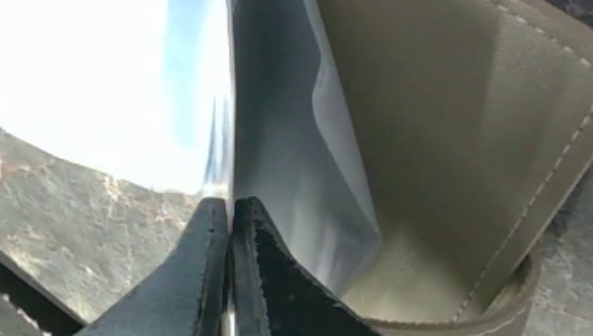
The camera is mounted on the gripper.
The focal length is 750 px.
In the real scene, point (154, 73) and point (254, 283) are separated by 83mm, point to point.
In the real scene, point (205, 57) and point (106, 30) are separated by 27mm, point to point.
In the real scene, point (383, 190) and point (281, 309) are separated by 71mm, point to point.
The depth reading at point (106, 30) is 167mm.
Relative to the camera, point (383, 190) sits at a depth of 156mm.
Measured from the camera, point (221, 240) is 116mm away.
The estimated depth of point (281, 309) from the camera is 89mm.
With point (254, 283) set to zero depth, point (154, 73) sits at 70mm.
